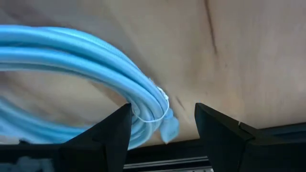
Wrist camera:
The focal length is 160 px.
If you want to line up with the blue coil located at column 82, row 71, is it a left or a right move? Left
